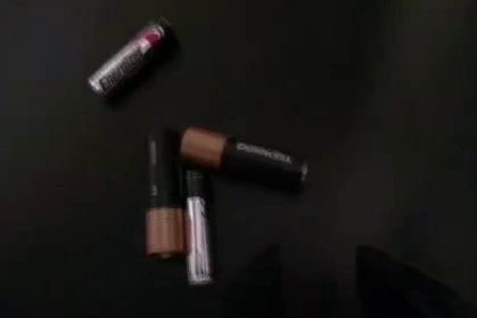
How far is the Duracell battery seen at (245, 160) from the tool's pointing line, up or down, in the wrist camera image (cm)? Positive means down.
-2
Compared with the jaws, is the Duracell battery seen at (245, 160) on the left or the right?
left
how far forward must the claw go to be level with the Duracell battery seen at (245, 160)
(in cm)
4
